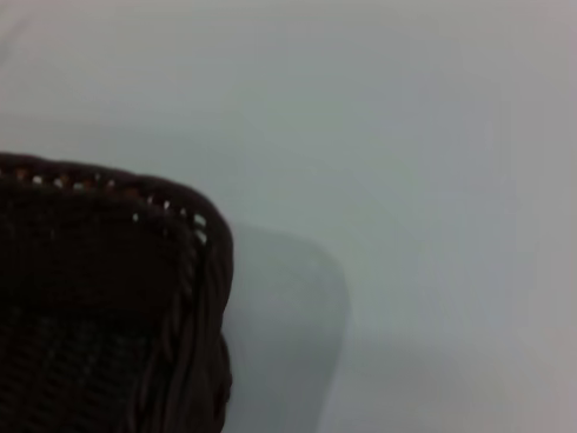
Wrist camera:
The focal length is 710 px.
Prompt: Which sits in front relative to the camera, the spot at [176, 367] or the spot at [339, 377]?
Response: The spot at [176, 367]

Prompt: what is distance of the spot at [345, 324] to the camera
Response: 328 millimeters

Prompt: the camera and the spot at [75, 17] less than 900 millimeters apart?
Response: Yes

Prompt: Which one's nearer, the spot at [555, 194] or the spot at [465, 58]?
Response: The spot at [555, 194]

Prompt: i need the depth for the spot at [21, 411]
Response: 326 millimeters

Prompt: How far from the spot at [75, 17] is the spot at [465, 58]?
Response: 280 millimeters

